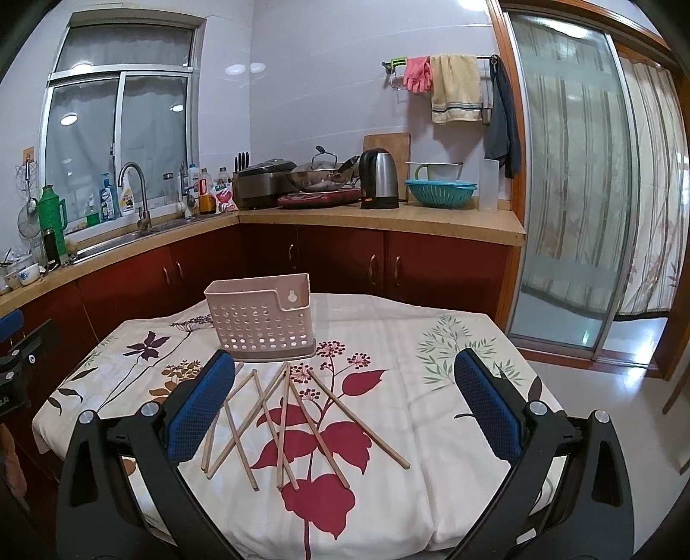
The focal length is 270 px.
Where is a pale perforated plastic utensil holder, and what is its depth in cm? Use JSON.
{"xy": [262, 318], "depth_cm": 43.3}
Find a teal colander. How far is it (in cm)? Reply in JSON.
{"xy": [432, 193], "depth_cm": 94.6}
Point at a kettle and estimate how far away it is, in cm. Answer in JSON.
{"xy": [377, 169], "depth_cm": 89.6}
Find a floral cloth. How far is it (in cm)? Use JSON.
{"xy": [384, 354], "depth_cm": 47.6}
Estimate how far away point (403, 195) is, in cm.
120.1
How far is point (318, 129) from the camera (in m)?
1.391
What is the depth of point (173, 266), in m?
0.889
